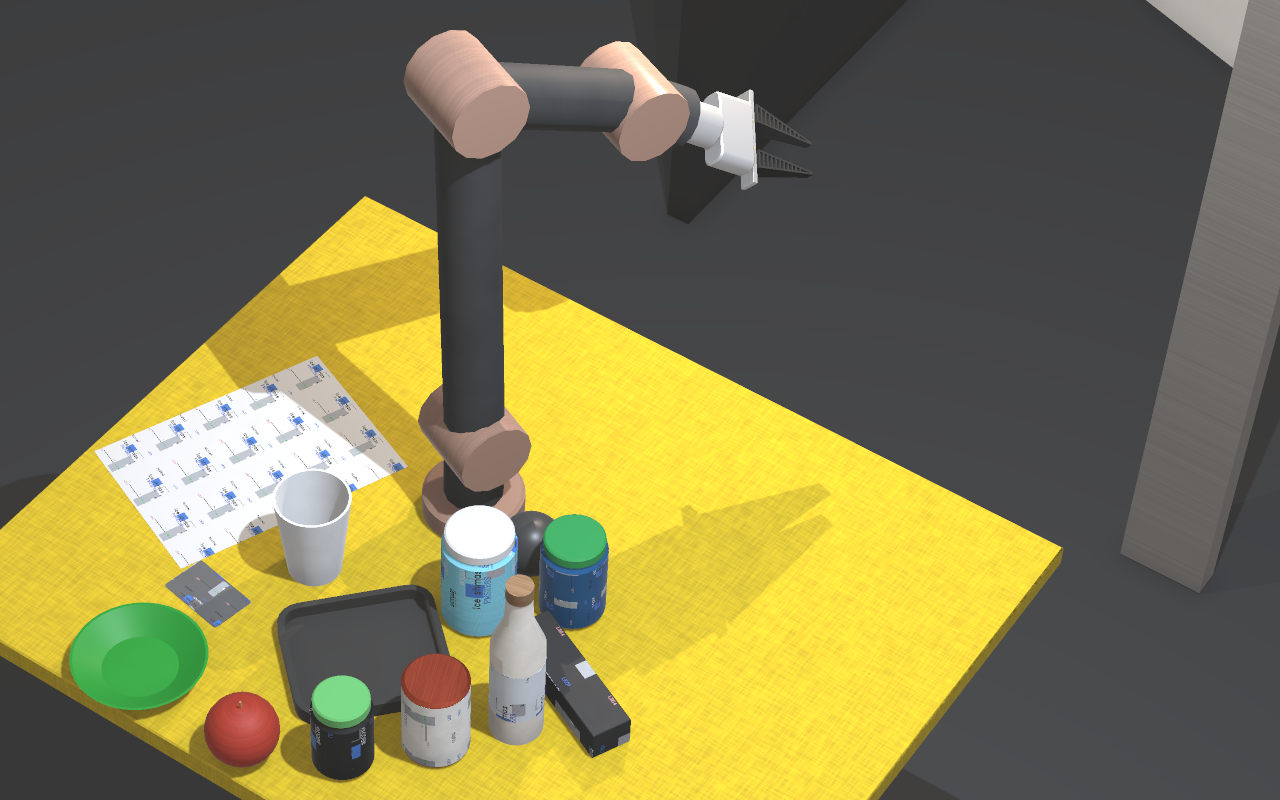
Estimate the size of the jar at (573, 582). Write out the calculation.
True size ≈ 13.1 cm
Endpoints: (571, 628), (576, 514)
Size in the image = √((576 − 571)² + (628 − 514)²) = 114 px
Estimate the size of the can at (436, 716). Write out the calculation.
True size ≈ 12.5 cm
Endpoints: (436, 654), (436, 767)
Size in the image = 767 − 654 = 113 px
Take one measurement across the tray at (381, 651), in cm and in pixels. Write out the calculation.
True size ≈ 17.9 cm
Endpoints: (285, 667), (445, 641)
Size in the image = √((445 − 285)² + (667 − 641)²) = 162 px
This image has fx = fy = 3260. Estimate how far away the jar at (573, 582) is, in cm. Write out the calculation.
Distance = focal length × true size / size in the image = 3260 × 13.1 / 114 = 374.6 cm
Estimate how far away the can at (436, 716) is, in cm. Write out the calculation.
Distance = focal length × true size / size in the image = 3260 × 12.5 / 113 = 360.6 cm
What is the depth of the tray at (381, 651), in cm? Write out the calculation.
Distance = focal length × true size / size in the image = 3260 × 17.9 / 162 = 360.2 cm
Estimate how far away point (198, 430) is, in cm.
381.2
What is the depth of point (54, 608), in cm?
361.8
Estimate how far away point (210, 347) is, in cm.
390.6
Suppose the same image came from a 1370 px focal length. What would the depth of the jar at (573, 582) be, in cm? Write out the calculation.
Distance = focal length × true size / size in the image = 1370 × 13.1 / 114 = 157.4 cm
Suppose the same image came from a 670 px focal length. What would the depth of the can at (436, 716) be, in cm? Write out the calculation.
Distance = focal length × true size / size in the image = 670 × 12.5 / 113 = 74.1 cm
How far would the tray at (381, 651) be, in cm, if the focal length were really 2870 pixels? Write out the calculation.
Distance = focal length × true size / size in the image = 2870 × 17.9 / 162 = 317.1 cm
